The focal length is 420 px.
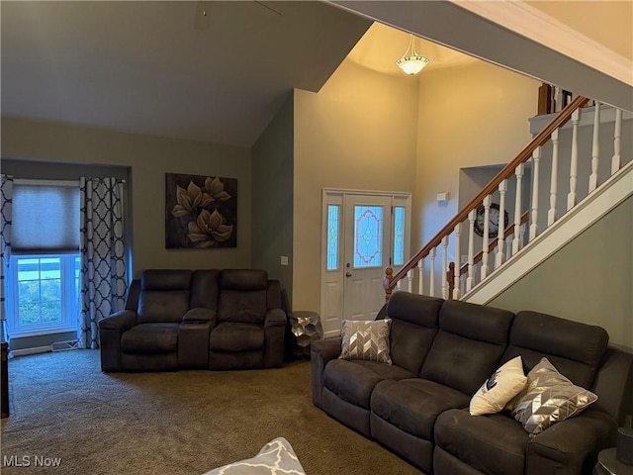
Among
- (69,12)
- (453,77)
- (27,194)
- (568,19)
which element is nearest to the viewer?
(568,19)

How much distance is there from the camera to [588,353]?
2.55 m

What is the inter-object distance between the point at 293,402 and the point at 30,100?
4.03 m

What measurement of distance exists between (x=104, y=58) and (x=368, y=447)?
413 cm

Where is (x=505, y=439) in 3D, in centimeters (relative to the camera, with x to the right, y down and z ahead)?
(104, 111, 228)

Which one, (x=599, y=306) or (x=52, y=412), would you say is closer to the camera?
(x=599, y=306)

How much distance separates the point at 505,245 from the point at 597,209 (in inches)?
72.7

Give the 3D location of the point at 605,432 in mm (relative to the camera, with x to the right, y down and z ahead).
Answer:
(1568, 1059, 2250)

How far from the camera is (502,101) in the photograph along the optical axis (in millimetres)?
5281

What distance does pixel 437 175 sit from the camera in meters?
5.98

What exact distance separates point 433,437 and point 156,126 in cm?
449

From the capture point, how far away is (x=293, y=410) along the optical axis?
11.7ft

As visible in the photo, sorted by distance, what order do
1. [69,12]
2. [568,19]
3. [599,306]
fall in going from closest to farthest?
1. [568,19]
2. [599,306]
3. [69,12]

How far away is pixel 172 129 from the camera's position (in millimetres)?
5188

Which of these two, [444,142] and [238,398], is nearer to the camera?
[238,398]

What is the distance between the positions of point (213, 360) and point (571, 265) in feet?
11.4

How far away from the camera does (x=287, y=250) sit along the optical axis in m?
5.16

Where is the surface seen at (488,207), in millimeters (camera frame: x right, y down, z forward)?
(1483, -261, 3588)

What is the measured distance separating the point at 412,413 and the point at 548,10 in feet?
7.66

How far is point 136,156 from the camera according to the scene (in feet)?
16.9

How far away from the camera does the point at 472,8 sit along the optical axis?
1017 mm

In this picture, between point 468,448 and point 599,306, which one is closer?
point 468,448

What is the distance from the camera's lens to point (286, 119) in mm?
5094
